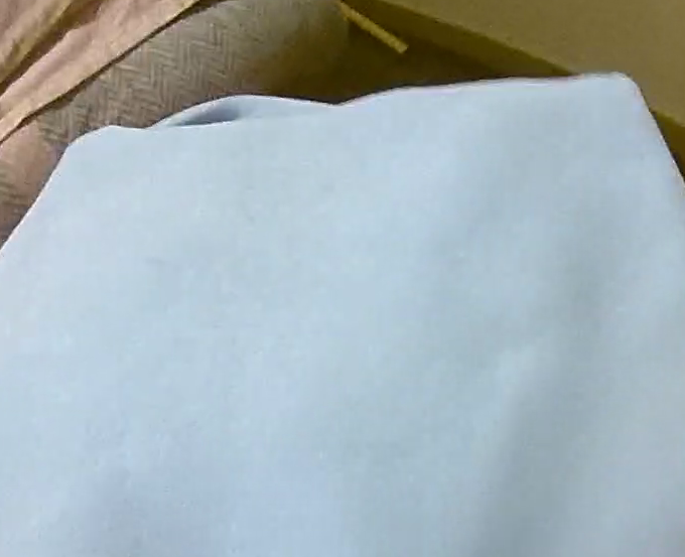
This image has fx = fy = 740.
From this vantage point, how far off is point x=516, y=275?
about 21.2 cm
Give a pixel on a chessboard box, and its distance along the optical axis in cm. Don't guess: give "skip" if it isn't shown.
skip
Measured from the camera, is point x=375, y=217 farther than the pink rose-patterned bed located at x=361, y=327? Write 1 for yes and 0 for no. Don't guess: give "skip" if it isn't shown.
skip
